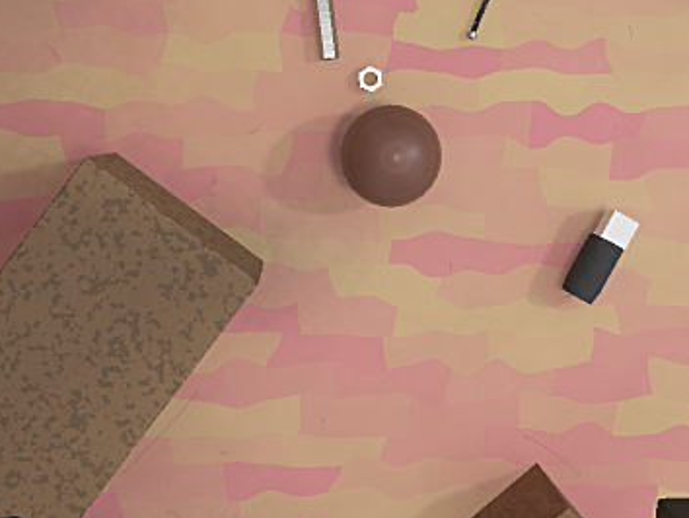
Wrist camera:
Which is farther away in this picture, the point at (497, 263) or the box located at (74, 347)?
The point at (497, 263)
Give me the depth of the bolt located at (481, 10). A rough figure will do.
Approximately 37 cm
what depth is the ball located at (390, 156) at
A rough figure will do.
Approximately 34 cm
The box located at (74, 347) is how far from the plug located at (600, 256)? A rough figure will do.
Approximately 22 cm
